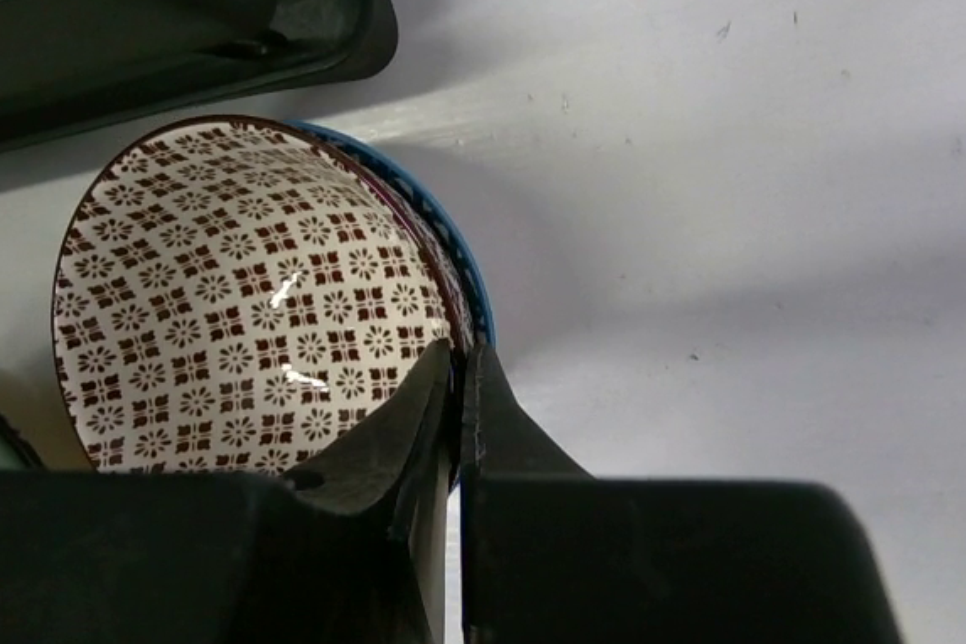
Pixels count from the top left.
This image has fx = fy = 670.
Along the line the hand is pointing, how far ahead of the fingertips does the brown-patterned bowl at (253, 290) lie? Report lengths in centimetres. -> Along where the gripper points, the separation between its tips and the brown-patterned bowl at (253, 290) is 3.1 centimetres.
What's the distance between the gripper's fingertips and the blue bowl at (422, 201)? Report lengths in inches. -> The separation between the fingertips and the blue bowl at (422, 201) measures 1.4 inches.
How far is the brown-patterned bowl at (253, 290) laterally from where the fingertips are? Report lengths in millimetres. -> The left-right offset of the brown-patterned bowl at (253, 290) with respect to the end effector is 58 millimetres to the left.
